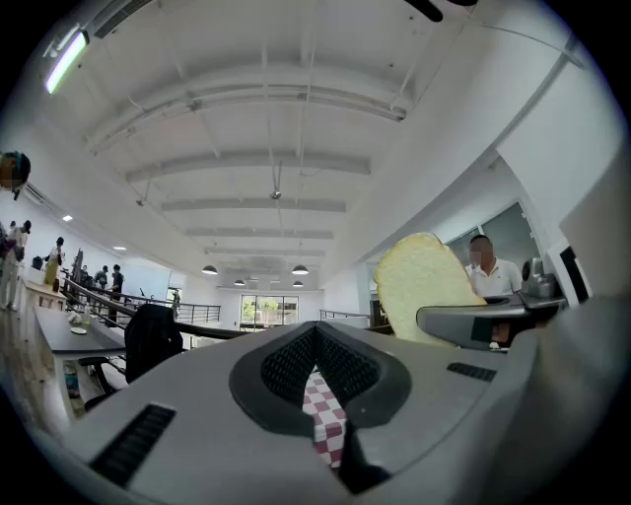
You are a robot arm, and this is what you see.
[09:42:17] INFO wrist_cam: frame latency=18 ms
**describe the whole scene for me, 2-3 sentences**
It's a wide fisheye shot of a bright indoor space with a white beamed ceiling and hanging lamps. The grey gripper fills the bottom, with a patch of checked cloth visible between its jaws and a slice of bread behind it to the right. A person stands at the right beside some grey equipment, and more people are on the left near desks and railings.

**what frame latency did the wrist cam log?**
It logged a frame latency of 18 ms.

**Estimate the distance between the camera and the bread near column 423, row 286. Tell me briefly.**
0.13 metres from the camera.

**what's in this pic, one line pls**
A fisheye view past a grey and black gripper into a big white room, with a slice of bread on the right and several people around.

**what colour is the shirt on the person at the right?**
The shirt is white.

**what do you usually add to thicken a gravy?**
Flour or cornflour

